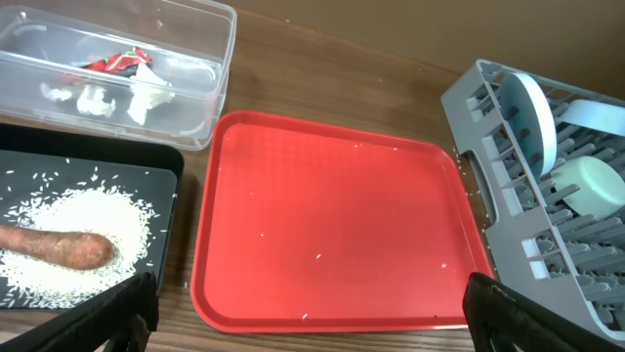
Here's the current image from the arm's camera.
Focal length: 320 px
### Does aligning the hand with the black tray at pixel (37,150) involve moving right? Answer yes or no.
No.

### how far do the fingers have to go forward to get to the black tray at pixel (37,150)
26.5 cm.

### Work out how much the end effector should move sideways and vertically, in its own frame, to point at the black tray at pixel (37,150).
Left: 31.6 cm, then down: 5.9 cm.

